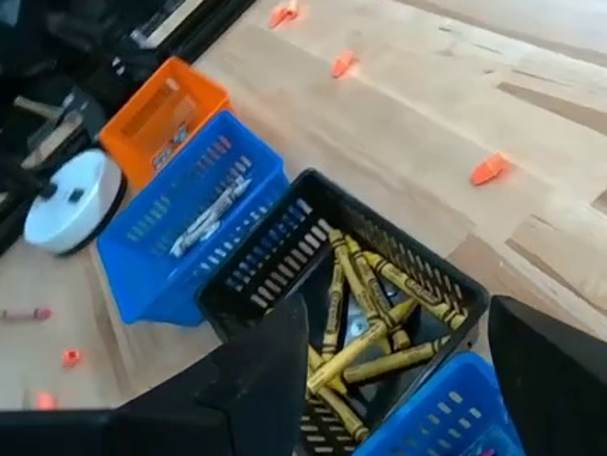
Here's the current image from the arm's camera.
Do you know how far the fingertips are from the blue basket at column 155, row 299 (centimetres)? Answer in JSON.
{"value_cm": 24.8}
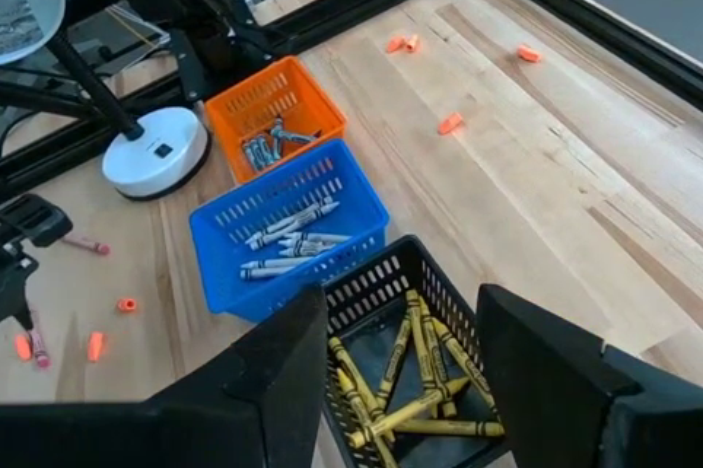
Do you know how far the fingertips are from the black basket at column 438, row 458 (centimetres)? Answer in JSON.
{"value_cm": 24.1}
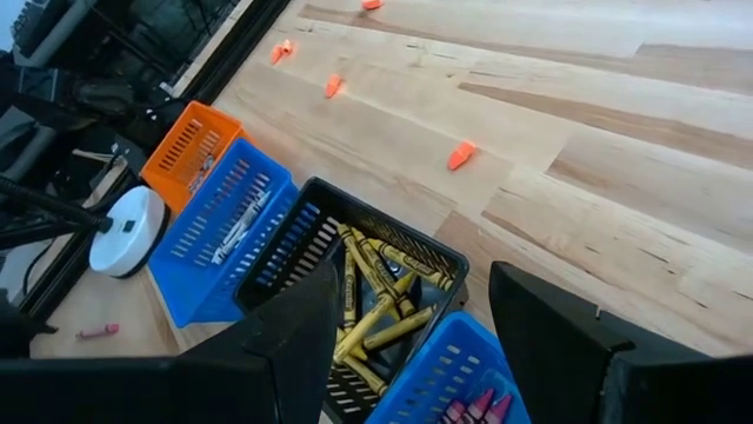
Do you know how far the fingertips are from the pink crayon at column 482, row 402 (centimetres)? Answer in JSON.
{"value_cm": 14.0}
